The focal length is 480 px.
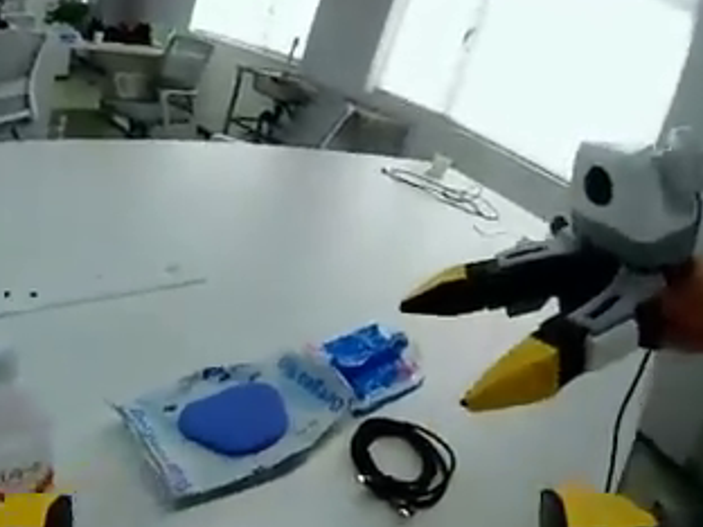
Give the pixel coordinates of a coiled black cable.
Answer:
[404,462]

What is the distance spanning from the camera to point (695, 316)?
0.229 metres

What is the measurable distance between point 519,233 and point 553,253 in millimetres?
1305

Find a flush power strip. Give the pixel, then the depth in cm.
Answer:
(95,291), 50.3 cm

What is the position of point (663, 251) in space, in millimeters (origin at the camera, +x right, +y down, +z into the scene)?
(173, -9, 221)

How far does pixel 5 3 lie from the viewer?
383.5 centimetres

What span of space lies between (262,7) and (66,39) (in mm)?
1607

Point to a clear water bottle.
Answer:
[1,431]

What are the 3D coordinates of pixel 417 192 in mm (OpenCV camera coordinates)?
(208, -221, 1459)

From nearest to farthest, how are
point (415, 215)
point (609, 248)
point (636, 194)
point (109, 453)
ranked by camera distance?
point (636, 194) < point (609, 248) < point (109, 453) < point (415, 215)

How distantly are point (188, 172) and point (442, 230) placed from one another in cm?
63.6

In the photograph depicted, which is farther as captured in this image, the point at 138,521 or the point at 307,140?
the point at 307,140

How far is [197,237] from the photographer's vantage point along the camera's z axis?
2.342 feet

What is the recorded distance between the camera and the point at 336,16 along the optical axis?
115.88 inches

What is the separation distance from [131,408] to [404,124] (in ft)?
8.414

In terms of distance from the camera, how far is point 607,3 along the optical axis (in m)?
1.920

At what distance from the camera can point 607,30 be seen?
1953 millimetres

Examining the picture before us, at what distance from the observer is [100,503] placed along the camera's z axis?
285mm

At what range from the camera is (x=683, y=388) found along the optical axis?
1821 millimetres

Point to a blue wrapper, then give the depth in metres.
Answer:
(372, 359), 0.539 metres

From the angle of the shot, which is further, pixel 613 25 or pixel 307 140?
pixel 613 25
